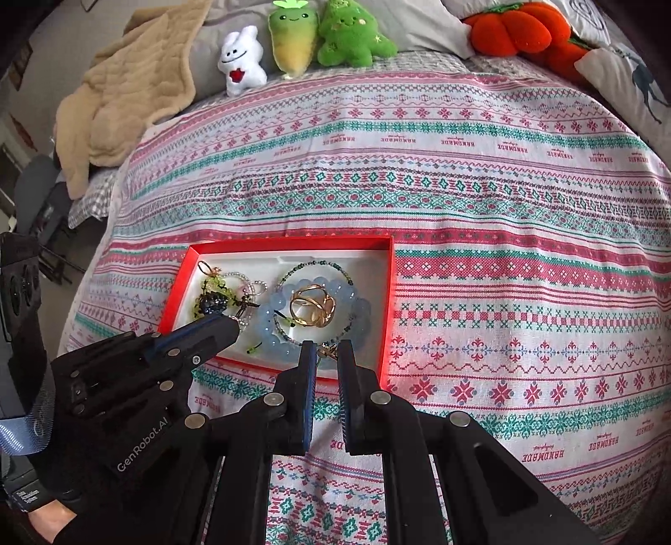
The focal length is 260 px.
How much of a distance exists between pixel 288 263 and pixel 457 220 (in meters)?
0.149

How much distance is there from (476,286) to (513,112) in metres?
0.266

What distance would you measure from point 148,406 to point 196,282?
0.482ft

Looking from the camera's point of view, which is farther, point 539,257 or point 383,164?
point 383,164

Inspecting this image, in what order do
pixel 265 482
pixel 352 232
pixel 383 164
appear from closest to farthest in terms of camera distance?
pixel 265 482 → pixel 352 232 → pixel 383 164

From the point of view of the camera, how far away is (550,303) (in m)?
0.149

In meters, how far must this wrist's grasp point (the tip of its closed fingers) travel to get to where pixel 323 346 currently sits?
0.032

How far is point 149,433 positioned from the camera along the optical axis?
7.3 centimetres

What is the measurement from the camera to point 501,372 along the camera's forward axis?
0.471ft

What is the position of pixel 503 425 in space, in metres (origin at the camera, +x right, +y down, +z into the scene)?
(0.120, 0.098, 0.126)

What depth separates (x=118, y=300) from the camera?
26.8 cm

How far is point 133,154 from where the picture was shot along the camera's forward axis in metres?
0.477

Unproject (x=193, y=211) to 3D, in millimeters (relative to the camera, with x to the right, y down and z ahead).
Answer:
(-174, -92, 292)

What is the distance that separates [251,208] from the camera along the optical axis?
0.276 meters

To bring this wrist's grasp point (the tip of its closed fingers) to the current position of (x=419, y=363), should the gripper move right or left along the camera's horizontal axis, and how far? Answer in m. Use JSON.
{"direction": "right", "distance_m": 0.065}

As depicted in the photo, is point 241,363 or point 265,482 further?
point 241,363

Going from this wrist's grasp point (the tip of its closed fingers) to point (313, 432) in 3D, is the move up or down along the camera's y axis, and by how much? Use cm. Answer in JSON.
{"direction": "down", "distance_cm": 7.2}

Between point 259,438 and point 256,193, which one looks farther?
point 256,193

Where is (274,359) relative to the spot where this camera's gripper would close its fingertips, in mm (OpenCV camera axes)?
(-37, 15, 35)

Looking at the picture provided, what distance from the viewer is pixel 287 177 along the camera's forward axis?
27.0cm

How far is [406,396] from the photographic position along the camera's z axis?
0.159 m

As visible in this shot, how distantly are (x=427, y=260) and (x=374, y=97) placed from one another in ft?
0.823

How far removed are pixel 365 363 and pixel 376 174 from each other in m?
0.190

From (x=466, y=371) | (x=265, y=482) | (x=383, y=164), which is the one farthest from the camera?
(x=383, y=164)

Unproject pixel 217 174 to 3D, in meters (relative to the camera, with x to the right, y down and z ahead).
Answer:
(-0.162, -0.159, 0.330)

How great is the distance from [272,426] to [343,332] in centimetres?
9.5

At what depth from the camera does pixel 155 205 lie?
1.114 ft
